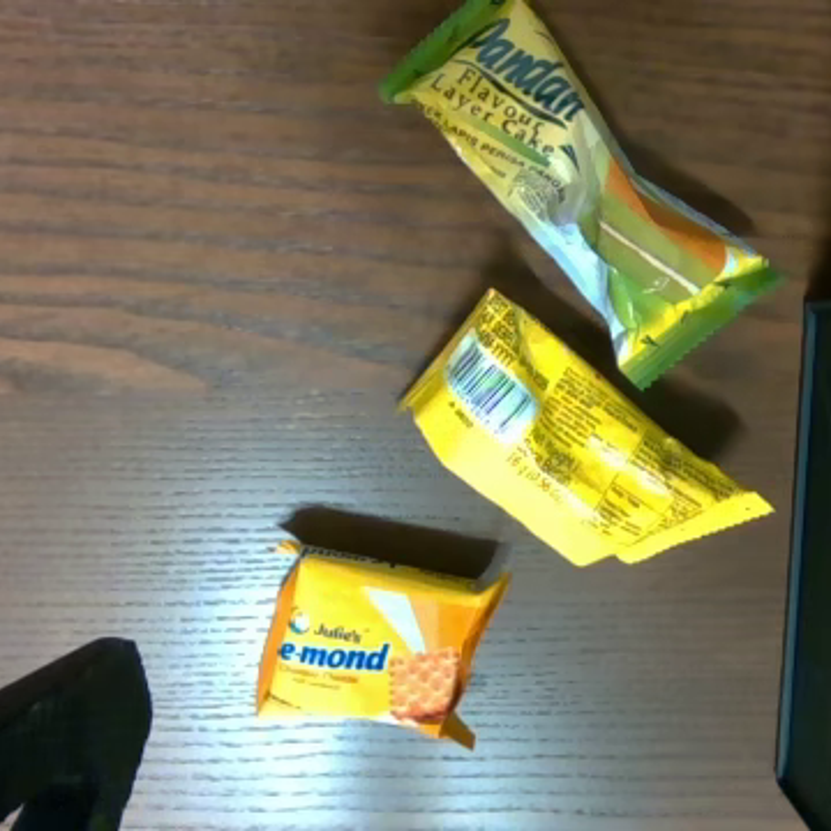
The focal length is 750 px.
Prompt: Is nudging the green packet seen at x=668, y=275 to the right in the camera frame the way to close the gap between it and the gripper?
A) no B) yes
Response: A

Prompt: If I tell a helper to swap the yellow snack packet seen at x=534, y=430 with the green packet seen at x=668, y=275, in which direction would they carry the yellow snack packet seen at x=534, y=430 across the image, left or right?
A) right B) left
Response: A

